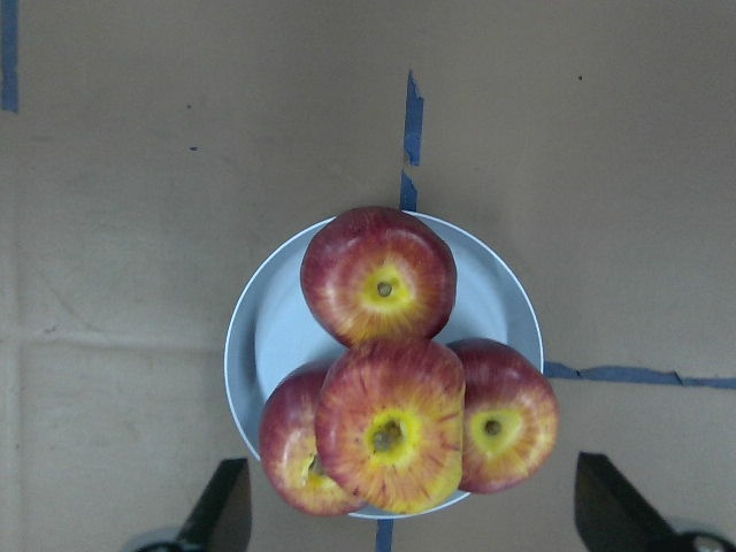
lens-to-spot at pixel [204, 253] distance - 31.7 cm.
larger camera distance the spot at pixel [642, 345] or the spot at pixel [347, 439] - The spot at pixel [642, 345].
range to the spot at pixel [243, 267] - 31.8 cm.
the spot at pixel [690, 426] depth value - 33.0 cm.
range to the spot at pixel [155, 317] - 32.2 cm.
